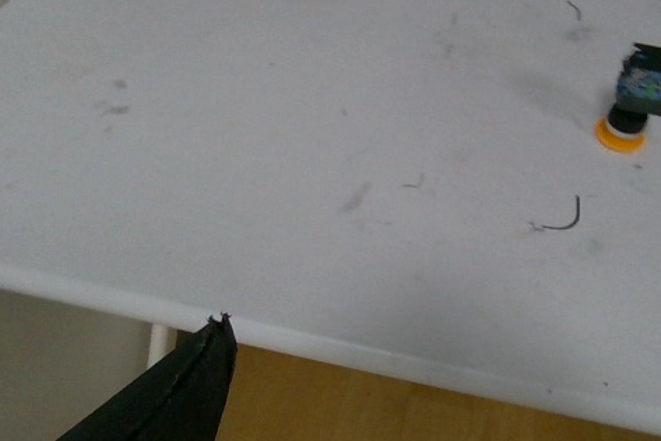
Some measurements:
Input: Project the fingertip-to-yellow button at (635, 102) vector onto the approach axis: how long is it?
a: 8.0 cm
b: 30.6 cm
c: 15.6 cm
Output: b
Input: Relative to my gripper, is the yellow button at (635, 102) on the left or the right?
a: right
b: left
Output: a
